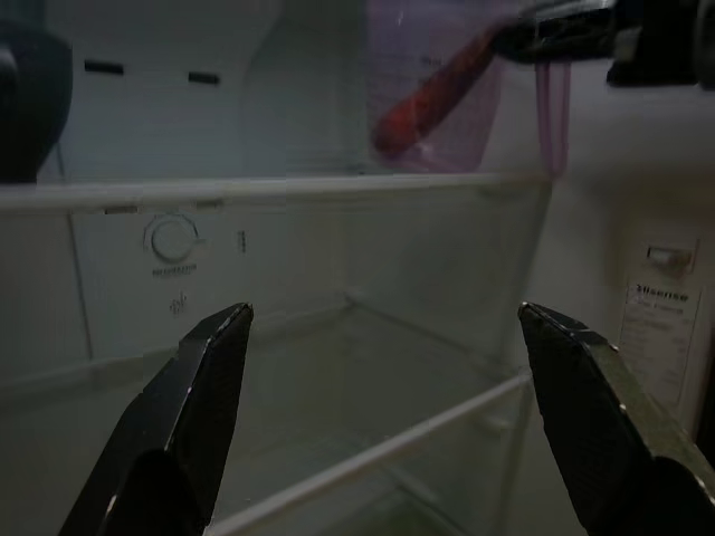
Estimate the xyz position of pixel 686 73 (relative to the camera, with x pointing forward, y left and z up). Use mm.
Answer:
(199, -143, 86)

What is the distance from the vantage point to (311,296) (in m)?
0.569

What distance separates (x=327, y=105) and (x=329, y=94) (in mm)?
13

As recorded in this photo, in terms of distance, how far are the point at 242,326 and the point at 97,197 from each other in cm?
10.4

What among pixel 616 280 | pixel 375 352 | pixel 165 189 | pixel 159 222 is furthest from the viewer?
pixel 375 352

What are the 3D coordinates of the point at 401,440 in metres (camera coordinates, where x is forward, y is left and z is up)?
(0.301, -0.027, -0.115)

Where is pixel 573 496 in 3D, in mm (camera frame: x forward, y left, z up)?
(80, -38, -41)

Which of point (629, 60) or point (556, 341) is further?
point (629, 60)

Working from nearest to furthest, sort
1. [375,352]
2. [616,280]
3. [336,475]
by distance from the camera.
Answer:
[336,475]
[616,280]
[375,352]

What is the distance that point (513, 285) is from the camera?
1.297 feet

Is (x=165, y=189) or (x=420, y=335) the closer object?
(x=165, y=189)

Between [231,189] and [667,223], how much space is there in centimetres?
27.5

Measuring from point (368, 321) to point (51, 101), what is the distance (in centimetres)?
42.2

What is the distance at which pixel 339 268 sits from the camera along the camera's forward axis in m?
0.585

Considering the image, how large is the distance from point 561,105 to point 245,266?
0.349m

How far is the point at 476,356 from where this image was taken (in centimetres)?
43.7

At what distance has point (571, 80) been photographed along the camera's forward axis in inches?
12.95

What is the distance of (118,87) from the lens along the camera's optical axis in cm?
40.4

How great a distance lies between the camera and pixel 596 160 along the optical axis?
12.82 inches

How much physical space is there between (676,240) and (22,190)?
13.77 inches

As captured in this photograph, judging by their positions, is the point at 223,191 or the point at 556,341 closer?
the point at 556,341

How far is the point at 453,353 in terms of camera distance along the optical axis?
1.510 ft

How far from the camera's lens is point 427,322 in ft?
1.590
